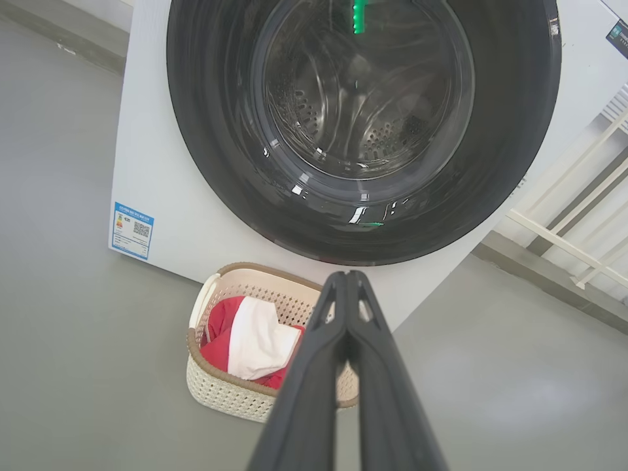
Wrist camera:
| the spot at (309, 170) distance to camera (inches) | 21.4 |
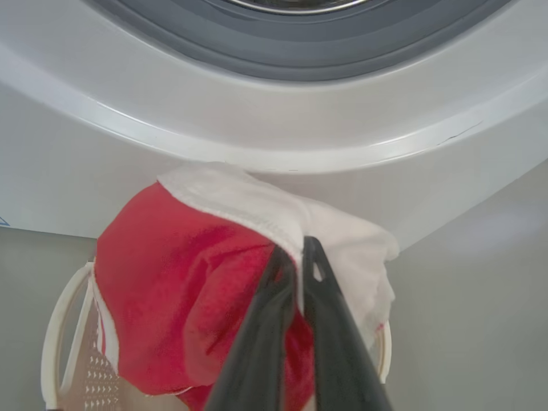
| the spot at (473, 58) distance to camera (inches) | 7.5 |
